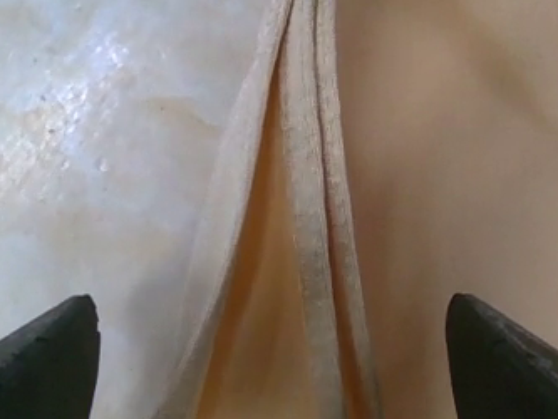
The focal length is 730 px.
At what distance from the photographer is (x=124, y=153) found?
175 millimetres

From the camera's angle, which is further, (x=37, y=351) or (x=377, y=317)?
(x=377, y=317)

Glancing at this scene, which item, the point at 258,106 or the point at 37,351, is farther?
the point at 258,106

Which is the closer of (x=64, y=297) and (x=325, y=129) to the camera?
(x=325, y=129)

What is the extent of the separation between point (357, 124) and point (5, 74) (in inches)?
3.46

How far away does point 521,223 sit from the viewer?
161mm

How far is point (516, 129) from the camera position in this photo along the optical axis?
0.536 ft

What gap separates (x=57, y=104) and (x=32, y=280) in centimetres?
4.3

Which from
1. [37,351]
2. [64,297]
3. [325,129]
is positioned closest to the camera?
[37,351]

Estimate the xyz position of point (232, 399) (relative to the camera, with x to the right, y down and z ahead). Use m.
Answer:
(-0.010, 0.043, 0.163)

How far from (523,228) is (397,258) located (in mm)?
29

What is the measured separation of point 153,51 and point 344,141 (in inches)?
2.04

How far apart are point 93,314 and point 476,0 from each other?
110mm

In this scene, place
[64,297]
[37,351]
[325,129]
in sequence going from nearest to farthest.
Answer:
[37,351] < [325,129] < [64,297]

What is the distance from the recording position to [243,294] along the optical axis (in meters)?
0.165

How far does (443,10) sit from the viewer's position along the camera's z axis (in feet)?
0.550

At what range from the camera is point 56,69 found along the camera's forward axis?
17.9 cm

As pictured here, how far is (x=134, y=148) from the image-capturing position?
0.575ft

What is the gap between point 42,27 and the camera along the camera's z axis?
180 mm

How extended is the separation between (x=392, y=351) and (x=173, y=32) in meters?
0.092

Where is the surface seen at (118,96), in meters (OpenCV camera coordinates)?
(-0.039, -0.027, 0.177)

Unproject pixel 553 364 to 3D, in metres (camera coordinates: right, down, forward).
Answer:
(0.040, 0.023, 0.105)

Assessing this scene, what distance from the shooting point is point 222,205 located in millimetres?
170
